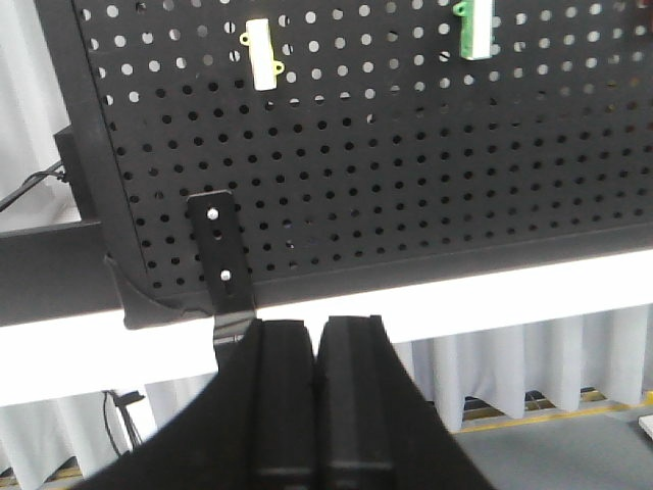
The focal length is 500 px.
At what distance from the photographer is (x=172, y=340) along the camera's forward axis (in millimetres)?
345

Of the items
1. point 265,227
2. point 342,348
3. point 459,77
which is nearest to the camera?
point 342,348

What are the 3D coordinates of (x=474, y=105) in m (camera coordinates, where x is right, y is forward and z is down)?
(0.103, 0.324, -0.076)

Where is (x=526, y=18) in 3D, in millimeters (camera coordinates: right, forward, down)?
(128, 307, -125)

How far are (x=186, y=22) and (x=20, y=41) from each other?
832 mm

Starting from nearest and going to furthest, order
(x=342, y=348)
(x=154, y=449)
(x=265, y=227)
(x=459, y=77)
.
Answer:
(x=154, y=449)
(x=342, y=348)
(x=459, y=77)
(x=265, y=227)

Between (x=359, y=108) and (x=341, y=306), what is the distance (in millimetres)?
140

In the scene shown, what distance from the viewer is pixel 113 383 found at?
341 millimetres

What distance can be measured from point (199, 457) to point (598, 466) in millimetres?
1416

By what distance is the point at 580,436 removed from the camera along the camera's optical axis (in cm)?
126.9

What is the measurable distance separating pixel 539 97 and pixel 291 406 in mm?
308

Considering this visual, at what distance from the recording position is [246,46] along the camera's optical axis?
298 millimetres

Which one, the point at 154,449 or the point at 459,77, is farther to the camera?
the point at 459,77

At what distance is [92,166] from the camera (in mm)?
311

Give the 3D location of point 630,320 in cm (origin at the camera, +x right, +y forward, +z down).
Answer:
(69.8, 112.1, 21.3)

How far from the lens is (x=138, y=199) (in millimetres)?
330

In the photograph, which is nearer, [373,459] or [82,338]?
[373,459]

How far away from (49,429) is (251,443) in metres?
1.445

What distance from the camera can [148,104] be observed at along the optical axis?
11.96 inches

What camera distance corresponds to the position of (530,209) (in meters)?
0.357

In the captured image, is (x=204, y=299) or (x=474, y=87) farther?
(x=204, y=299)

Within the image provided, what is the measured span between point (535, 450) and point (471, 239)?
1128 mm

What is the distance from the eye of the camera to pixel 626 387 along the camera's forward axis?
118.6cm
